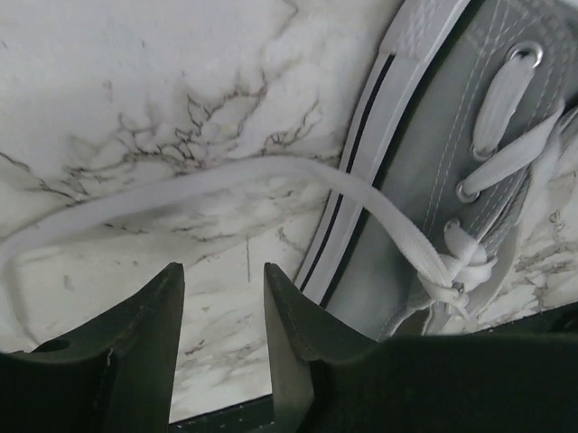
Measured from the fingertips, the shoe located at (495,72) is 113 millimeters away.
